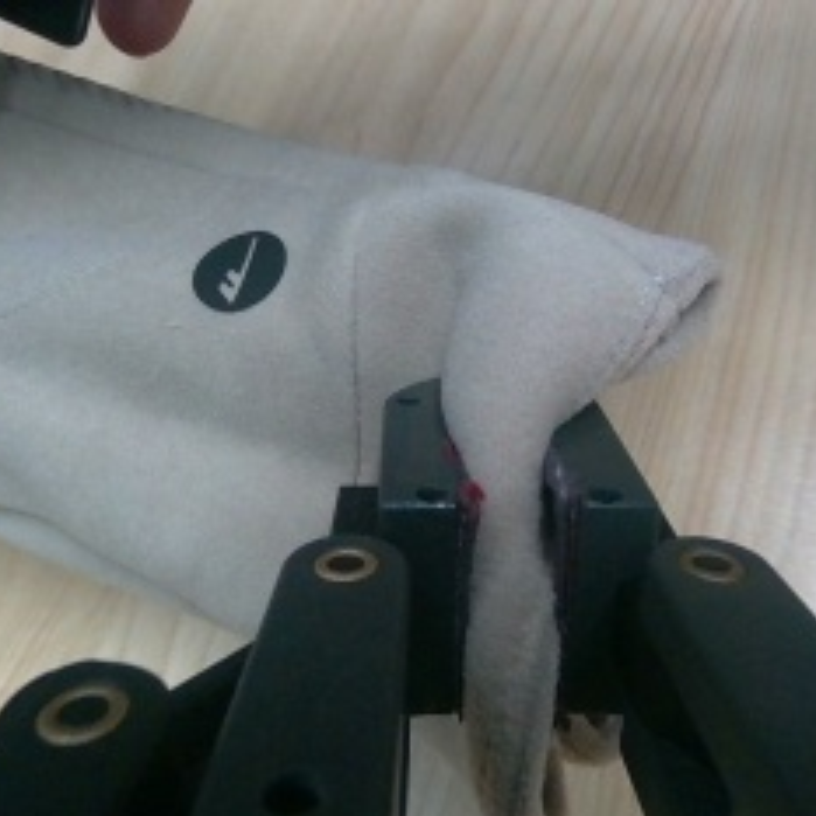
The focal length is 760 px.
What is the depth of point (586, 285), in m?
0.100
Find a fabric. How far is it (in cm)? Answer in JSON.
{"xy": [120, 355], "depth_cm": 13.6}
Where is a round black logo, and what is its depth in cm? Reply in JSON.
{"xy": [239, 271], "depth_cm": 13.6}
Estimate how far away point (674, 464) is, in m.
0.138
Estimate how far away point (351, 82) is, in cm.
20.2
